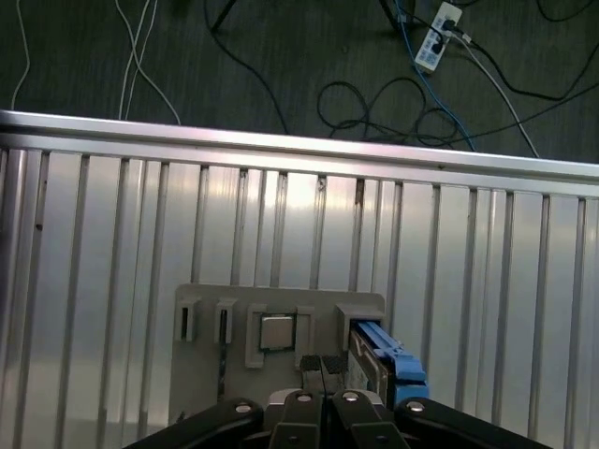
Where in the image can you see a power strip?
(436, 37)

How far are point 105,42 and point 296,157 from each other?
3.901 feet

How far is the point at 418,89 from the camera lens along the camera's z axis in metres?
1.26

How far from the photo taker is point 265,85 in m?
1.23

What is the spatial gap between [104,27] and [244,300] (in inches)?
50.44

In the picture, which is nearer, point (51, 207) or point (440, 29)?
point (51, 207)

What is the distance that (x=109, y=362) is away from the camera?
36.9 centimetres

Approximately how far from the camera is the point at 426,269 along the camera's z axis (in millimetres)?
383

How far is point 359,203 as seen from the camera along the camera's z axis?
39.1 cm

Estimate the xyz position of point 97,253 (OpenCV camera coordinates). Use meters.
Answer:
(-0.200, 0.024, 0.371)

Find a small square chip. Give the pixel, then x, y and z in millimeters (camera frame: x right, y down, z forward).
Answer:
[278,330], at (-18, 98, 358)

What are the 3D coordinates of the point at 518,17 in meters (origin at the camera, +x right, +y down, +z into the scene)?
(0.772, -0.740, 1.283)

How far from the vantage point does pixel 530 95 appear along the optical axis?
1278 millimetres

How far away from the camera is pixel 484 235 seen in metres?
0.39

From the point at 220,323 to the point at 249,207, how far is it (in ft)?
0.38

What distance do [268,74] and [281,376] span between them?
1.09m

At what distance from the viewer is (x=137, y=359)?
36.8 cm

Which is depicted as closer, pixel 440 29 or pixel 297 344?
pixel 297 344

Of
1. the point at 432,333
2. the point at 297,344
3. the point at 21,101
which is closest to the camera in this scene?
the point at 297,344
